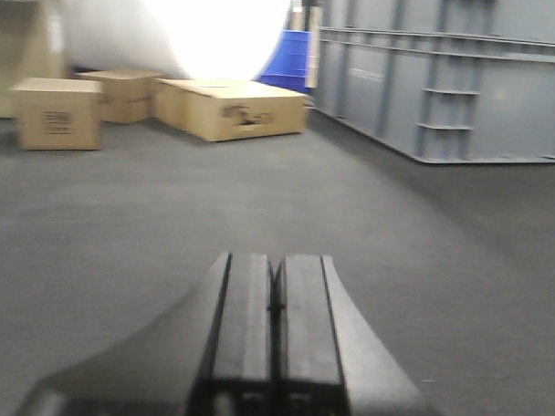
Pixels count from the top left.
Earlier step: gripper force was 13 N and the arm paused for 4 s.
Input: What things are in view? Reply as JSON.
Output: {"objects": ["cardboard boxes", "grey ribbed plastic container", "large white rounded object", "blue object", "gripper fingers", "dark grey surface"]}
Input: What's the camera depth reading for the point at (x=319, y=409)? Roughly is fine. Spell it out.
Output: seven centimetres
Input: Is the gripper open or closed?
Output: The gripper looks closed, with its fingers almost touching.
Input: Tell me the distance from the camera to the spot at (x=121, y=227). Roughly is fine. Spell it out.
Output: fifty-five centimetres
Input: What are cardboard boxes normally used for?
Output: Packing and storing goods
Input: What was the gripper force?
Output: The gripper force was 13 N.
